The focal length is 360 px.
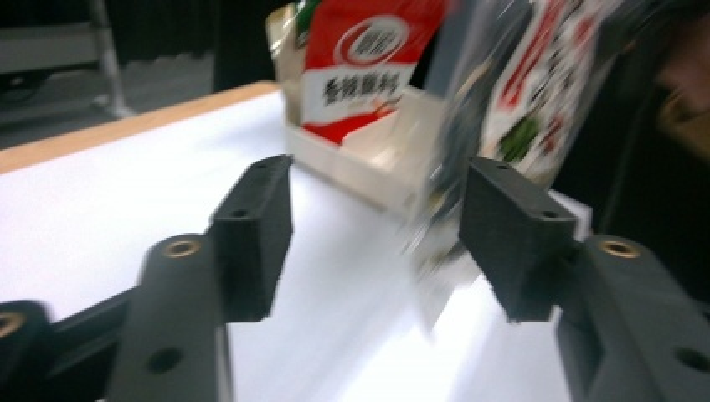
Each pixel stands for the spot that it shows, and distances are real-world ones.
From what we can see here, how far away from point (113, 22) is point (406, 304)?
238.3 centimetres

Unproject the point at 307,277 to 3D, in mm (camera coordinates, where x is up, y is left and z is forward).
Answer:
(-64, 40, 308)

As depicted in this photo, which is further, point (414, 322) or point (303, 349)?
point (414, 322)

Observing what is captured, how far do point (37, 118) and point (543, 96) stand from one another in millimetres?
2036

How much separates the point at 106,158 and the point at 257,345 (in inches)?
10.88

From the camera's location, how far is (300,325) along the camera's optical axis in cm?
27.1

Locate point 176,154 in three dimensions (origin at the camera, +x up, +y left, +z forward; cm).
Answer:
(5.3, 20.2, 41.1)

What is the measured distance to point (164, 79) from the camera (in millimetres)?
2147

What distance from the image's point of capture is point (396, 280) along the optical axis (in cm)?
32.6

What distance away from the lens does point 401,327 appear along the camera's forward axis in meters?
0.288

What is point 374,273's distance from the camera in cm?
32.7

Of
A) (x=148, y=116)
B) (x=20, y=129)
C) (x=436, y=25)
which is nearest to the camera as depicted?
(x=436, y=25)

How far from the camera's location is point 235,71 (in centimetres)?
145.9

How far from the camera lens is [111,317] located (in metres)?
0.068

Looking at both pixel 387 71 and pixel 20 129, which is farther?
pixel 20 129

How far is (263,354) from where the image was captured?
24.7cm

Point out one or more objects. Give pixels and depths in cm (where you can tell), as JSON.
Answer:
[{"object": "bag", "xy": [536, 76], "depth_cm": 17.6}, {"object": "box", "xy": [369, 158]}, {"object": "red packet", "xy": [357, 64], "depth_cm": 39.0}]

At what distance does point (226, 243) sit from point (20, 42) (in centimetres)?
185.7
